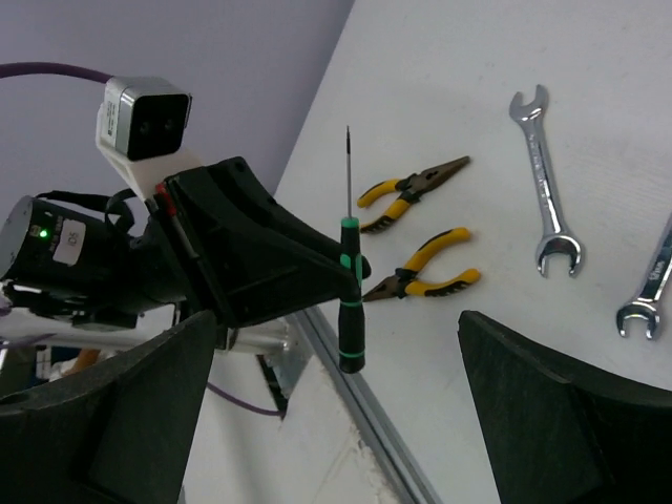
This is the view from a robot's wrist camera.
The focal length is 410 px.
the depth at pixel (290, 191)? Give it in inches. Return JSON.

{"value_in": 29}

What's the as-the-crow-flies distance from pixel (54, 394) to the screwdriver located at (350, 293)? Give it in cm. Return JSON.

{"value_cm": 16}

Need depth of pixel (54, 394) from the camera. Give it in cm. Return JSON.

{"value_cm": 8}

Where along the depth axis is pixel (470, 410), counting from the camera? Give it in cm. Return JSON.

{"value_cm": 34}

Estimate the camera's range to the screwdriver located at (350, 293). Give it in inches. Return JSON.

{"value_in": 9}

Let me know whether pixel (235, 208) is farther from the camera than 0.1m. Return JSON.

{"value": true}

